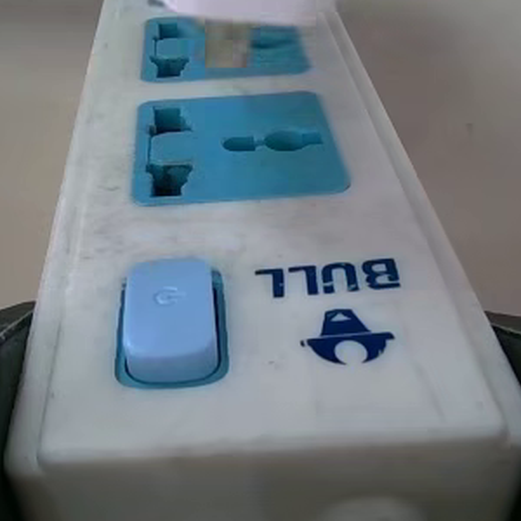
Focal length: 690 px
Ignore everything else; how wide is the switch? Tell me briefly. Close to 1.0 cm.
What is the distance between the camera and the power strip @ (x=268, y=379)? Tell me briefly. 7.4 cm or so.
